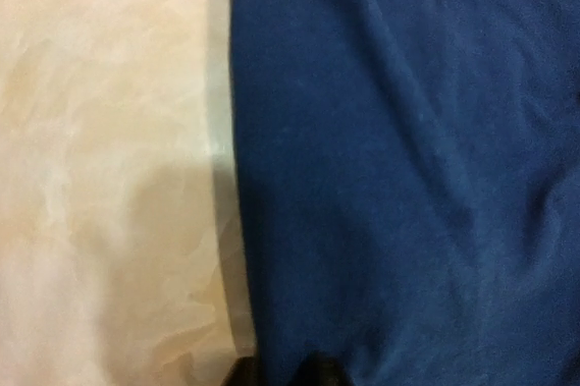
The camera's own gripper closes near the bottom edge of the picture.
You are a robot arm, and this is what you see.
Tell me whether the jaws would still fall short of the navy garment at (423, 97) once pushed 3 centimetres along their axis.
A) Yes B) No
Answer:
A)
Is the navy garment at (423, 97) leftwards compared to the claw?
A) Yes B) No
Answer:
B)
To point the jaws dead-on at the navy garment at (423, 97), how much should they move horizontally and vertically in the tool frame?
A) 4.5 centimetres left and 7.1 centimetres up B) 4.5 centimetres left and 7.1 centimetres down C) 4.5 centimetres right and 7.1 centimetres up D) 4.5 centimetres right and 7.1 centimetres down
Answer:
C)
